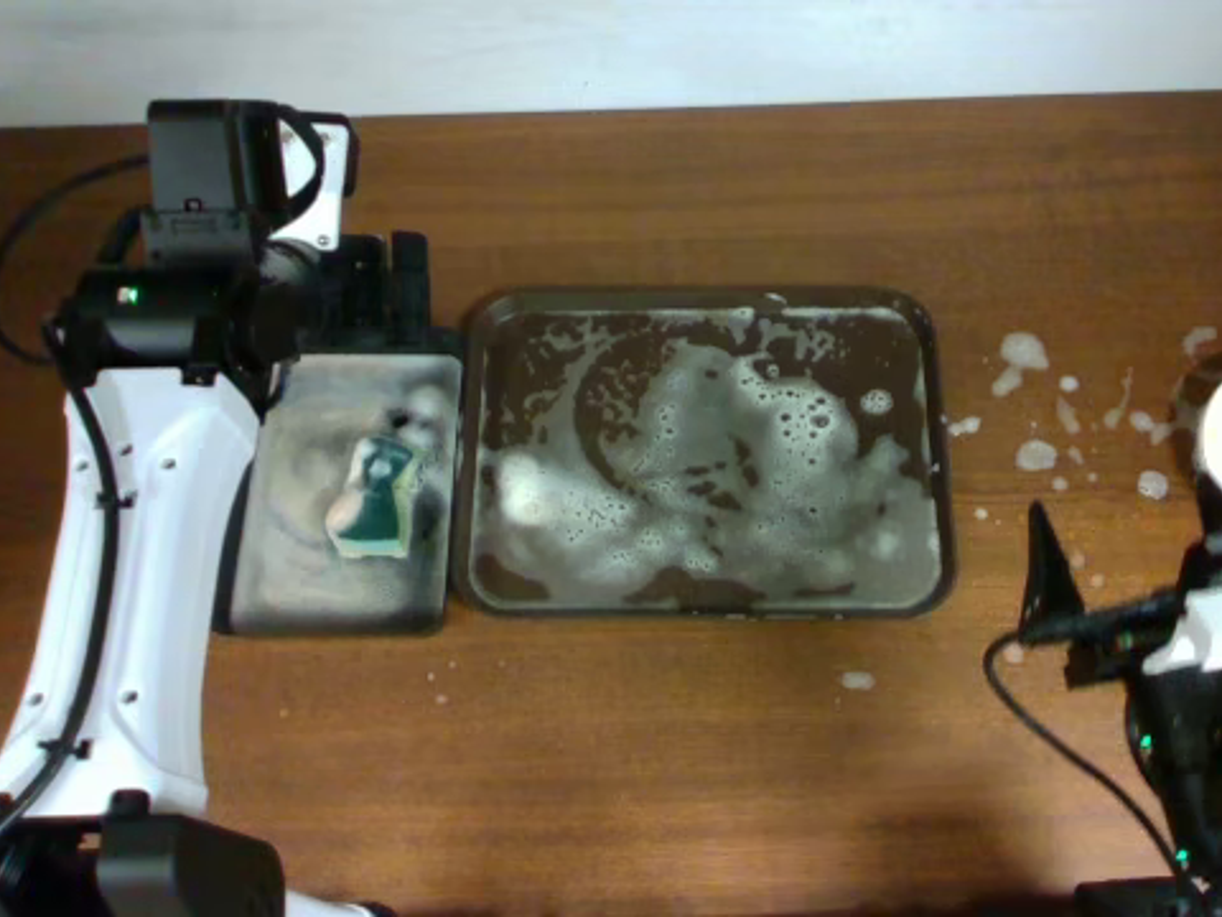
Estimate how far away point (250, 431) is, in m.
0.511
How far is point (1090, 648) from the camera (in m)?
0.605
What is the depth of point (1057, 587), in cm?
61.6
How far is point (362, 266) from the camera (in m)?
0.666
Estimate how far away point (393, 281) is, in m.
0.689
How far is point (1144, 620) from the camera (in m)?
0.602
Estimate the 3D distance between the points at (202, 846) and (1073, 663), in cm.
44.8
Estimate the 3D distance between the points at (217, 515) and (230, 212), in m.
0.147
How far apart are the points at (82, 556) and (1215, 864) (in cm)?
53.5
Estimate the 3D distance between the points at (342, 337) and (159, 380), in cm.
20.4
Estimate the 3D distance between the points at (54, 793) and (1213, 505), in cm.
58.1
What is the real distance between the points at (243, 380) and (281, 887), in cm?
21.7
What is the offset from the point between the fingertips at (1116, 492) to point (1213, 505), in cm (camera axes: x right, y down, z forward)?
5.0, 0.7, -1.3
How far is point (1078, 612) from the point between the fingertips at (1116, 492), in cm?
9.7
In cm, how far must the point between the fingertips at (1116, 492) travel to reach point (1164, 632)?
9.8
